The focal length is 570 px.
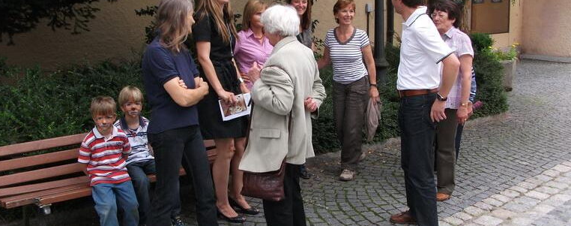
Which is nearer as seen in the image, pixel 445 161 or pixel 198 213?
pixel 198 213

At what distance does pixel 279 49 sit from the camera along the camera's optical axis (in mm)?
3245

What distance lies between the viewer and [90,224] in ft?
14.2

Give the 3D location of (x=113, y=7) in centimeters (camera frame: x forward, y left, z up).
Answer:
(750, 226, 139)

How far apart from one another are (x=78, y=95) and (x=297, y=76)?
289cm

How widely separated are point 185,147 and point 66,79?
9.37 feet

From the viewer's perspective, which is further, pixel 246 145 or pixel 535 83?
pixel 535 83

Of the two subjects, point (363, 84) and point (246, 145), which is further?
point (363, 84)

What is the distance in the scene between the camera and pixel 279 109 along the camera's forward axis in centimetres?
315

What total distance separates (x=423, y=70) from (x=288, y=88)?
1090 mm

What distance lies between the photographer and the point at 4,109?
177 inches

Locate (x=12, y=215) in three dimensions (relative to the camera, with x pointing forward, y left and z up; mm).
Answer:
(4142, 1985, -746)

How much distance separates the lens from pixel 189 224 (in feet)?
14.3

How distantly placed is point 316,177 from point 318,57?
288cm

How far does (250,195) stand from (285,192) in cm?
22

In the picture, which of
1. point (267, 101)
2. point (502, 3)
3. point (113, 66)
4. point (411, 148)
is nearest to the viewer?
point (267, 101)

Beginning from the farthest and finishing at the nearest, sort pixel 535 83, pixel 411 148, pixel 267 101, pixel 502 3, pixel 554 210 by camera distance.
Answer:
pixel 502 3, pixel 535 83, pixel 554 210, pixel 411 148, pixel 267 101

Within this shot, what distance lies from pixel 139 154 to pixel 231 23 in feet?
3.83

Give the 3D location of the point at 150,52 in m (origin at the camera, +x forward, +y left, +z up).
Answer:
(3.32, 0.78, 0.35)

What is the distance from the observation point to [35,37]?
7.00m

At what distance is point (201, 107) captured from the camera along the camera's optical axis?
160 inches

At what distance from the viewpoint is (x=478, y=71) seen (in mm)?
7965

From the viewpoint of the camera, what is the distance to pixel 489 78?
7.93 m
